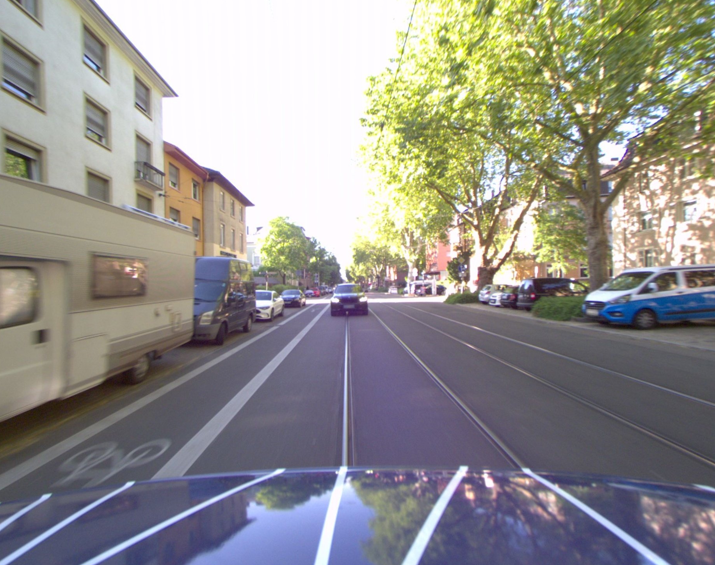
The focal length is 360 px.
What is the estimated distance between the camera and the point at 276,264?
193ft

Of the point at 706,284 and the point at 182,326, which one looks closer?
the point at 182,326

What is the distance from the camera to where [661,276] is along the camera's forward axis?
38.8ft

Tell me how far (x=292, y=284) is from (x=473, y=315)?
1844 inches

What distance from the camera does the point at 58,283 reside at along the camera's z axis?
4.06 m

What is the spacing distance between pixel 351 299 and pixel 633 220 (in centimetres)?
2439

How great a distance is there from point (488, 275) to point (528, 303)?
9.79 metres

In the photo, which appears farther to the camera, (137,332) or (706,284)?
(706,284)

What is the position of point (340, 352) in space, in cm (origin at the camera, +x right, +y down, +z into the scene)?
(-45, 177, 898)

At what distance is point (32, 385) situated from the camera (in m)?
3.80

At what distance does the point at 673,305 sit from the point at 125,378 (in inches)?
590

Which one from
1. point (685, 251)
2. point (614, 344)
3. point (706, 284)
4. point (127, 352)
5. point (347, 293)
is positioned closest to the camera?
point (127, 352)

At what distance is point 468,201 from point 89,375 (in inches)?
1235

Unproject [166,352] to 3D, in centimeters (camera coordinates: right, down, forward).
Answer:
(-371, 135, 668)

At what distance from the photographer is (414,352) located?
879 cm

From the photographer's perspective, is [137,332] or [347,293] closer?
[137,332]

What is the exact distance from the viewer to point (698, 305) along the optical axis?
38.2 feet

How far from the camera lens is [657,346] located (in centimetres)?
987

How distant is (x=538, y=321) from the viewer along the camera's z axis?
16.0 m

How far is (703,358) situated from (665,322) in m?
3.61

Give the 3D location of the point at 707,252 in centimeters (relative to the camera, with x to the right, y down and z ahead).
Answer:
(2163, -185, 2298)

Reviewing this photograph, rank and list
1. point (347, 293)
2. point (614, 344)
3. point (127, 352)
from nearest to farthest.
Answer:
point (127, 352), point (614, 344), point (347, 293)

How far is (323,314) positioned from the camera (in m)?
20.9
